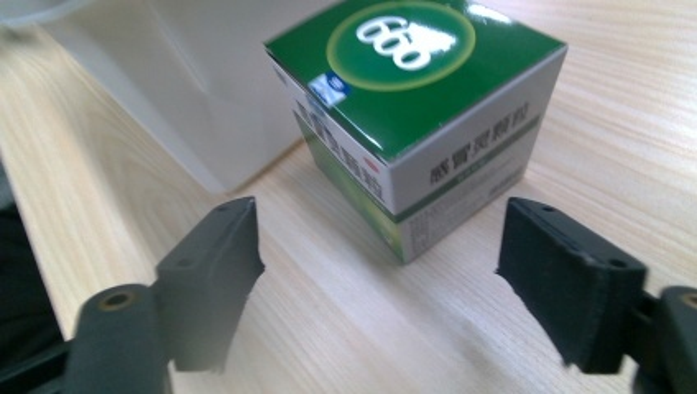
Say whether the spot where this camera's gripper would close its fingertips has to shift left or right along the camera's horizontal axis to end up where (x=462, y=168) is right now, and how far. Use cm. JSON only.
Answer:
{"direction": "right", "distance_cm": 3.3}

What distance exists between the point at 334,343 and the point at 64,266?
165 millimetres

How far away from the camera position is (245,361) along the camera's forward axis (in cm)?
15.2

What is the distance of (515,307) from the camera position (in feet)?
0.476

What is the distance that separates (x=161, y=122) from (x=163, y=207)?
7.7 cm

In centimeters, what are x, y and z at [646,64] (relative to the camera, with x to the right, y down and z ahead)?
(16.9, -7.5, 20.1)

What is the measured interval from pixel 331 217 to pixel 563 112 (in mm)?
139

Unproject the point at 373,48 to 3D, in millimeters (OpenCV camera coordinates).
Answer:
(10, -55, 132)

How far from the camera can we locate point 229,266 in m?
0.078

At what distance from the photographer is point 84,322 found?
0.185ft

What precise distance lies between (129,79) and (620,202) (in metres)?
0.212

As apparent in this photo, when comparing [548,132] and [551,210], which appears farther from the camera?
[548,132]

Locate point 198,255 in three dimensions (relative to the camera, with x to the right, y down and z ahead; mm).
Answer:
(-29, 11, 70)

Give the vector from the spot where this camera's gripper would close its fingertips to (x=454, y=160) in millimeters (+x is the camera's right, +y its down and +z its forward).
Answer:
(28, -19, 11)

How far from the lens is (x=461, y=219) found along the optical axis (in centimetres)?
16.5

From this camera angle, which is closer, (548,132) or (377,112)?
(377,112)

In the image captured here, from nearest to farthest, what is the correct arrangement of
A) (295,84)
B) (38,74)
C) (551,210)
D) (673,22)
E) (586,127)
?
(551,210), (295,84), (586,127), (673,22), (38,74)

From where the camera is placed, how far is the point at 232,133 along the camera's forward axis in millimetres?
179

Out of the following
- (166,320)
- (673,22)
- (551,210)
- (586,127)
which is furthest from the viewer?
(673,22)

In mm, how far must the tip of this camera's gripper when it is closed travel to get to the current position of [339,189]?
80

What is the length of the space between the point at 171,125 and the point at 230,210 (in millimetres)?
86

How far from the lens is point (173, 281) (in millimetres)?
65

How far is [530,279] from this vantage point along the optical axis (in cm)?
8.8

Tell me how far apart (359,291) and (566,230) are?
10.0cm

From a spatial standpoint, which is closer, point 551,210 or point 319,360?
point 551,210

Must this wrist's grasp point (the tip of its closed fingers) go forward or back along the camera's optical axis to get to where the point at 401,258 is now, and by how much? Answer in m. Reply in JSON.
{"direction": "forward", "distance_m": 0.045}

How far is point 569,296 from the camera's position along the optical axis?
0.240 ft
